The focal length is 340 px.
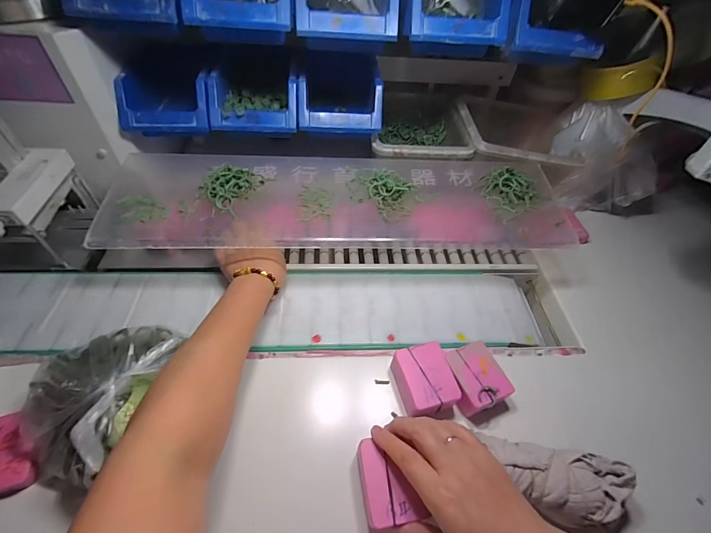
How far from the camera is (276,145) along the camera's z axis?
76.0 centimetres

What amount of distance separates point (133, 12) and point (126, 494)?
0.478 meters

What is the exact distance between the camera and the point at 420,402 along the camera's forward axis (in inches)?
14.28

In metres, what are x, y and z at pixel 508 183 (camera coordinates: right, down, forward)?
(0.217, -0.118, 0.480)

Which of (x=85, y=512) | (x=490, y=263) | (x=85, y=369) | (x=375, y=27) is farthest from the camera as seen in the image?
(x=490, y=263)

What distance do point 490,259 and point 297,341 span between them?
0.339m

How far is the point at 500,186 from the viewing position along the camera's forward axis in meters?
0.477

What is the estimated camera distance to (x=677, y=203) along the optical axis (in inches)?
25.59

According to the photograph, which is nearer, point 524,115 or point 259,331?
point 259,331

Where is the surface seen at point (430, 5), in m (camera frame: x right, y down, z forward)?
(0.092, -0.321, 0.417)

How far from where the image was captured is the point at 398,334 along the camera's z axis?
0.447 meters

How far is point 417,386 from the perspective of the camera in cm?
37.3

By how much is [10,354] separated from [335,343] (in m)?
0.381

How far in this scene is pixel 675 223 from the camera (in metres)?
0.658

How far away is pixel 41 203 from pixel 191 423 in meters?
0.400

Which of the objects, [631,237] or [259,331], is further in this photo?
[631,237]

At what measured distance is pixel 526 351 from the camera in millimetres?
457

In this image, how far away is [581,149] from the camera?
0.566 meters

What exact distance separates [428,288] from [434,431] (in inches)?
8.59

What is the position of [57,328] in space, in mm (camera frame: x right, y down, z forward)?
(-369, 77, 419)

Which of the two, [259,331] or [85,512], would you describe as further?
[259,331]

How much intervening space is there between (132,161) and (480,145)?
53.6cm

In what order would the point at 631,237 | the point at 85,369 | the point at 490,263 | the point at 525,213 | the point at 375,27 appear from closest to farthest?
the point at 85,369, the point at 375,27, the point at 525,213, the point at 490,263, the point at 631,237
